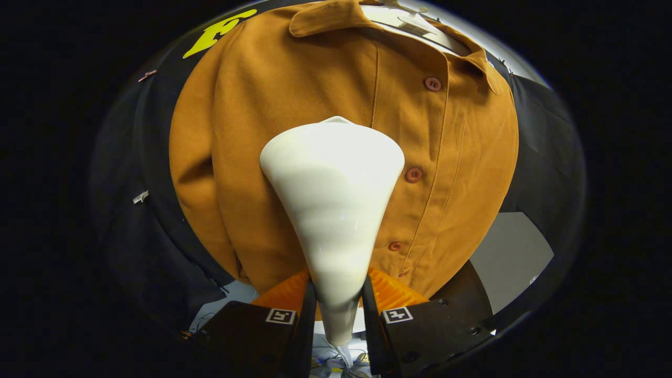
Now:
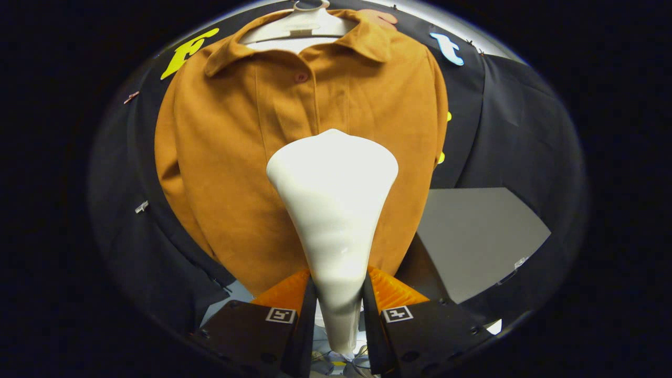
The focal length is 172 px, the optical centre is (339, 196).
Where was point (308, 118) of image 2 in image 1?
[431, 136]
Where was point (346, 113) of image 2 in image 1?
[460, 139]
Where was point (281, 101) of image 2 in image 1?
[407, 105]
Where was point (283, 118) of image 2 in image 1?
[405, 128]
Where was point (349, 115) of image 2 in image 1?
[462, 142]
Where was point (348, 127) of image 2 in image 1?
[460, 156]
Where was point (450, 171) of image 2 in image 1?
hidden
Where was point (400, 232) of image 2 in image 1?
[457, 261]
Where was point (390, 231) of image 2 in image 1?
[451, 261]
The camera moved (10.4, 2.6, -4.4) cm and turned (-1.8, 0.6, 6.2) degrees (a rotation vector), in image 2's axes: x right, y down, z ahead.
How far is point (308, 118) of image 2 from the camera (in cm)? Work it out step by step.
Match in image 1: (431, 136)
Lens distortion: too large to triangulate
Depth ≈ 16.6 cm
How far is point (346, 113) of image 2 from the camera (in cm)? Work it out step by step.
Match in image 1: (460, 139)
Lens distortion: too large to triangulate
Depth ≈ 17.2 cm
